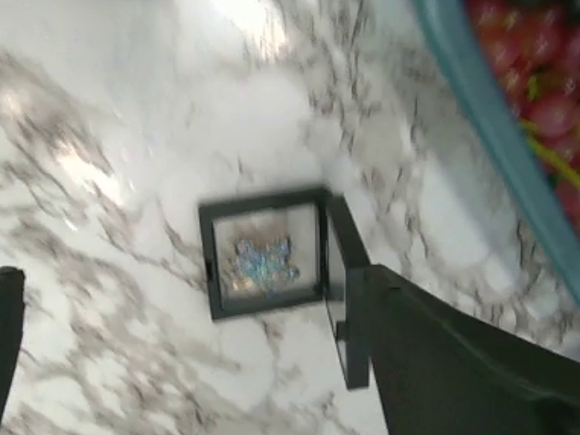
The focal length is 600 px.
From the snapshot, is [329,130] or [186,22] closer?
[186,22]

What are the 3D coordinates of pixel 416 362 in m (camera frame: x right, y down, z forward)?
(0.023, 0.027, 0.114)

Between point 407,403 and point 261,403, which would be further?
point 261,403

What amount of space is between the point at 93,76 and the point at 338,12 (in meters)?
0.12

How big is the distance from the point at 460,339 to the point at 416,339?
0.052 ft

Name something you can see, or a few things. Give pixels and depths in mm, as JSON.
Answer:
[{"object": "small black tray", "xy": [207, 265], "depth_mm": 316}, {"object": "brooch", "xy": [261, 260], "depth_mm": 328}]

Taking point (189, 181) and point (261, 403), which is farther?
point (261, 403)

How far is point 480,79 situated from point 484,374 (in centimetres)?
15.8

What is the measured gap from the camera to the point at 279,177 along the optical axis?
0.31 m

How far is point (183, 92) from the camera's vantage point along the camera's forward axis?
276 mm

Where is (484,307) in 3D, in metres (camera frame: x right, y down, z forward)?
(0.119, 0.056, 0.389)

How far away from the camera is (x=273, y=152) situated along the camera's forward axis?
0.30m

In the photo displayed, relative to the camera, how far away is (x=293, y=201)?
0.31 m

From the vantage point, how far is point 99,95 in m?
0.27

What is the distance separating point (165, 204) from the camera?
30.0 cm

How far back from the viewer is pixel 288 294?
340 mm

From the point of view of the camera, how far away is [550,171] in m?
0.29

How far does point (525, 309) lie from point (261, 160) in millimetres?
208
